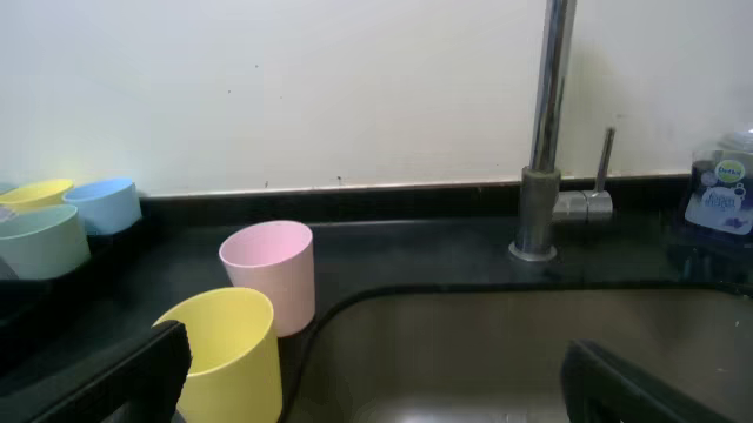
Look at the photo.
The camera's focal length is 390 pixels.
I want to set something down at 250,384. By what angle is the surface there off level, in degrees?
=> 88
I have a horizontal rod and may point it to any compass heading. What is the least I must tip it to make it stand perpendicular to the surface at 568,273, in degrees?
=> 90
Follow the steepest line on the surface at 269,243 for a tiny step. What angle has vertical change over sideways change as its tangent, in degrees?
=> 72
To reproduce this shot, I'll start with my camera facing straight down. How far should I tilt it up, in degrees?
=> 63
